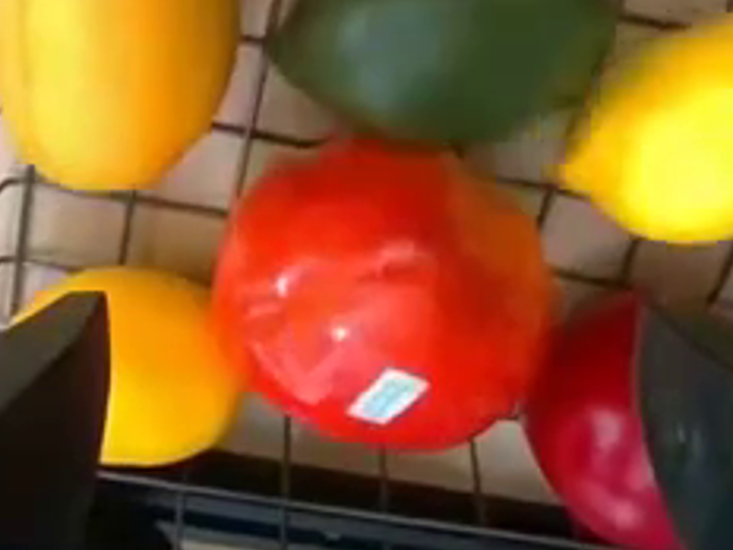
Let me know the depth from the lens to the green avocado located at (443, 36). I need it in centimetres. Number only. 21.3
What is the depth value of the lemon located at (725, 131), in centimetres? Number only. 22.0
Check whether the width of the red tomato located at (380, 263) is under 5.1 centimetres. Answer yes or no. no
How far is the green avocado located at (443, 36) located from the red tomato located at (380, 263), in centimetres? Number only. 5.1
